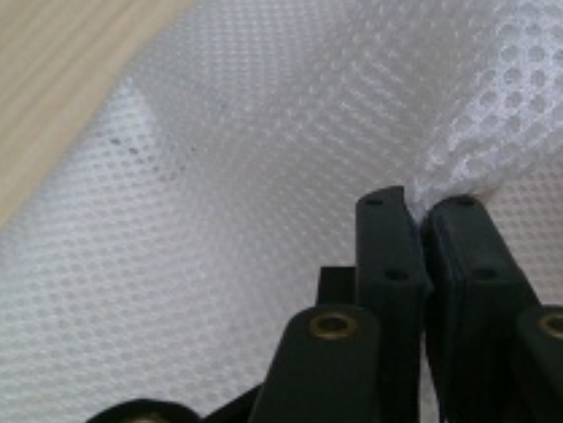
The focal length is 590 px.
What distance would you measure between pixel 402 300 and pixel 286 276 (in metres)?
0.099

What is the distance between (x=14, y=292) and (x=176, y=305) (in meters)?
0.050

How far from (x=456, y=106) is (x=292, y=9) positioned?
0.130 meters

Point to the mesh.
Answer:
(505, 90)

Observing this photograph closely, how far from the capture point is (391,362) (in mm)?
82

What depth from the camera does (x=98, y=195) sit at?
8.03 inches

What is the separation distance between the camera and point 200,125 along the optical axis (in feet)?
0.666

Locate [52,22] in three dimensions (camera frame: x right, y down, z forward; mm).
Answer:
(-84, -71, 238)

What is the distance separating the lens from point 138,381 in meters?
0.181

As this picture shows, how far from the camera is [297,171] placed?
0.178 meters

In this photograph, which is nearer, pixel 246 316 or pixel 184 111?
pixel 246 316

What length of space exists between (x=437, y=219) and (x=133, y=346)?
12.2 centimetres

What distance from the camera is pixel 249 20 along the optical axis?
0.217 m

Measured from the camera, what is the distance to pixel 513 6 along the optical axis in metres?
0.099

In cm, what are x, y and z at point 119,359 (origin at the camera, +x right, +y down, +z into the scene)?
(-4.8, 4.5, 18.5)

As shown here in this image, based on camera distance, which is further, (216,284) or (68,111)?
(68,111)

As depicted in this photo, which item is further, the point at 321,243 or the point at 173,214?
the point at 173,214

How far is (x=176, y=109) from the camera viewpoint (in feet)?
0.684
